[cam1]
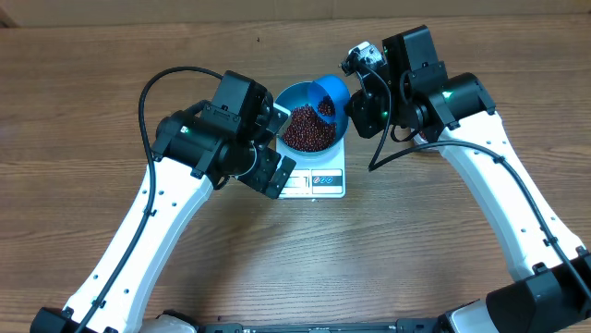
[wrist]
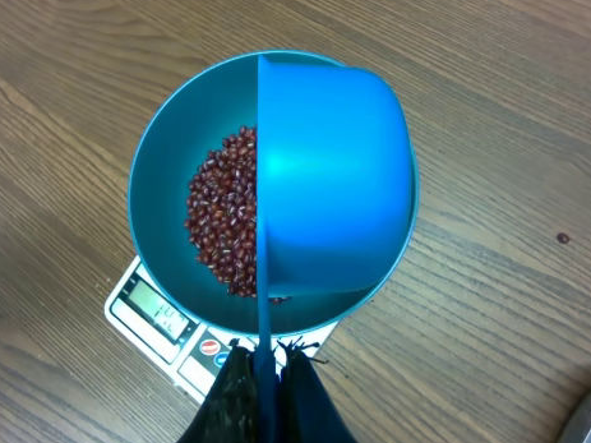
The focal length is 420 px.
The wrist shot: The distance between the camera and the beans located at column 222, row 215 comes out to 28.0cm.
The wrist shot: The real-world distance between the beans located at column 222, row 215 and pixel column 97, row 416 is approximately 19.7cm.
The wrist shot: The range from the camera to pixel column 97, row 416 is 32.2cm.
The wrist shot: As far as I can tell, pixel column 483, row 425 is 29.3cm from the camera.
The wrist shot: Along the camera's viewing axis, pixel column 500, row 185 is 32.1cm out.
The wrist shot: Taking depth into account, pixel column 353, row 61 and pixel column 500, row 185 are 15.6cm apart.
